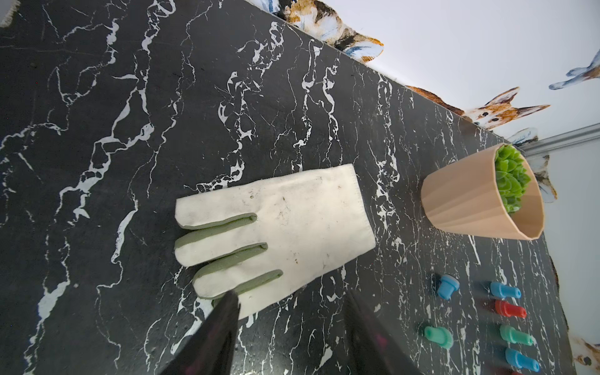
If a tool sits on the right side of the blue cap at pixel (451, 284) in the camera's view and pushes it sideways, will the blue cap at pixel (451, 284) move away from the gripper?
No.

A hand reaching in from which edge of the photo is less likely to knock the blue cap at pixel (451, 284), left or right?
Left.

